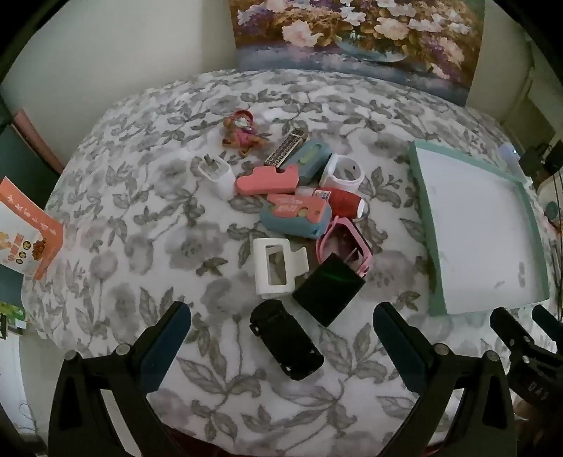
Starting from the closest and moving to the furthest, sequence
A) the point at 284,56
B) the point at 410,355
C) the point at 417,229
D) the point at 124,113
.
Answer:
the point at 410,355 → the point at 417,229 → the point at 284,56 → the point at 124,113

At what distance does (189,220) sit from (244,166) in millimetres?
98

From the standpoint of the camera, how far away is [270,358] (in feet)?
0.587

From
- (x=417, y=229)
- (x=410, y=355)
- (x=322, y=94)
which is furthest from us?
(x=322, y=94)

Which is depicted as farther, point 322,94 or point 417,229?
point 322,94

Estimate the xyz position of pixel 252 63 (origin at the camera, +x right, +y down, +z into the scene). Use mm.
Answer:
(-63, -412, 371)

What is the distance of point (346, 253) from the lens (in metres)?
0.209

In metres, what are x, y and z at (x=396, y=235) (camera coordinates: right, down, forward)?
(0.130, -0.006, 0.218)

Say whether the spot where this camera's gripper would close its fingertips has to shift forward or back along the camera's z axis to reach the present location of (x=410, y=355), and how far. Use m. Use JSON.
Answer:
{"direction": "back", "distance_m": 0.067}

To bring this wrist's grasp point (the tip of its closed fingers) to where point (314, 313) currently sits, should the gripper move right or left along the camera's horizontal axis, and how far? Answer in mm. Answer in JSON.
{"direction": "right", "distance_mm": 30}

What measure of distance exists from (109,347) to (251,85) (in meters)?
0.507

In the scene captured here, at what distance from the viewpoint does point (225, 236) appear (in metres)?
0.228

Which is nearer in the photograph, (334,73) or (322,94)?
(322,94)

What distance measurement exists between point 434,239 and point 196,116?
1.364 ft

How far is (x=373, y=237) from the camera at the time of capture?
0.718 feet

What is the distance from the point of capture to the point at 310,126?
0.288 m

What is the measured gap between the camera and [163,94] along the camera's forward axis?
38.6 cm

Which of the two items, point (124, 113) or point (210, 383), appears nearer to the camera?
point (210, 383)

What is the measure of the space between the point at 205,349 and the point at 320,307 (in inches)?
4.64

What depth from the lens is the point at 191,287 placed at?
20.9 centimetres

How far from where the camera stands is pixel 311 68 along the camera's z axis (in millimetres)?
371

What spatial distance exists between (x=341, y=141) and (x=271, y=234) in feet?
0.565

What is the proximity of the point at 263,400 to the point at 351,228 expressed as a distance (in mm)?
186

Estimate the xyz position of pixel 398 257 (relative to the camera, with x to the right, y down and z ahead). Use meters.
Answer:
(0.128, 0.018, 0.209)

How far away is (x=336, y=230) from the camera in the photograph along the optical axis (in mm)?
211

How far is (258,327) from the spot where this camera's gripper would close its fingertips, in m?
0.064

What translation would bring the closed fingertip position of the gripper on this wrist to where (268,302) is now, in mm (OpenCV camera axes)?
(-10, 20, 58)
